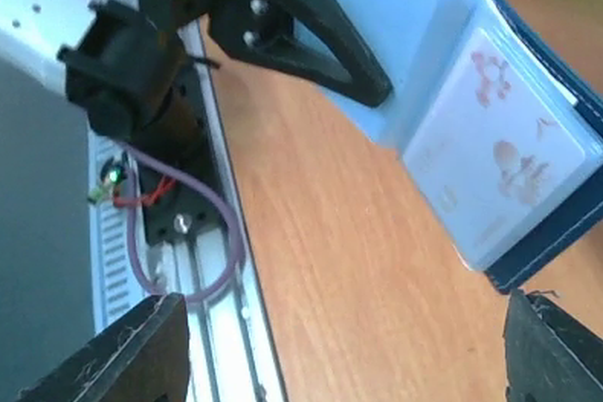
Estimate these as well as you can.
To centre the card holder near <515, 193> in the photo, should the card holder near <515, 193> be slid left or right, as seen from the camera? left
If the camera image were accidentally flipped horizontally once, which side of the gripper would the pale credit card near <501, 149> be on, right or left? left
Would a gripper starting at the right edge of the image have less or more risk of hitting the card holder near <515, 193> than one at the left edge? more
